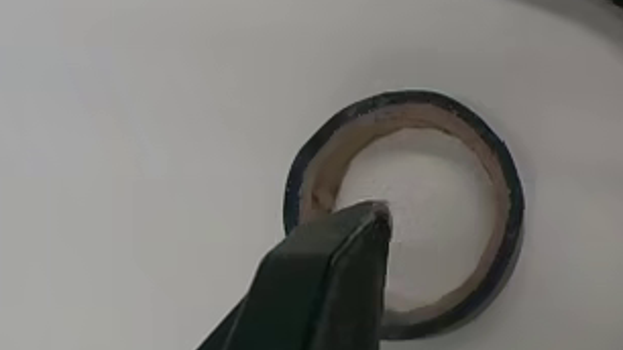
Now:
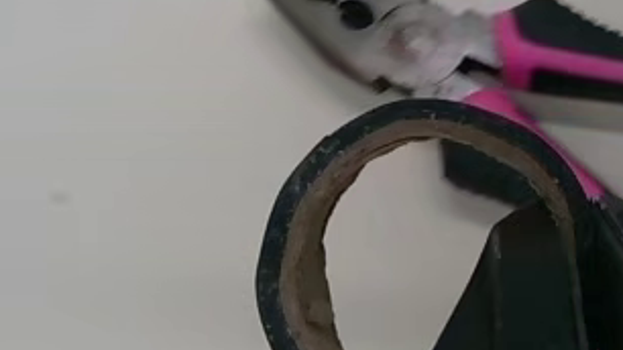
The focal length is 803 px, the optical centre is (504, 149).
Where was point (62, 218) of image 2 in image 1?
out of view
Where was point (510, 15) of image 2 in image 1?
out of view
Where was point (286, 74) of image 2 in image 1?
out of view
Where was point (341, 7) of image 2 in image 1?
out of view
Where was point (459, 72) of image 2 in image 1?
out of view
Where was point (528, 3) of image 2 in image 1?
out of view
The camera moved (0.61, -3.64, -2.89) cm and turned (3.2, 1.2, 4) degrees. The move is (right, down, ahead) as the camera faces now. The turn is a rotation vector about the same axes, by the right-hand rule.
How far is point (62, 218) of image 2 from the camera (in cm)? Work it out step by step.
Same point in image 1: out of view, so can't triangulate
Depth by eye ≈ 19.2 cm
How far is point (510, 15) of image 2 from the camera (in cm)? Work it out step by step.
Same point in image 1: out of view, so can't triangulate
Depth by eye ≈ 18.0 cm
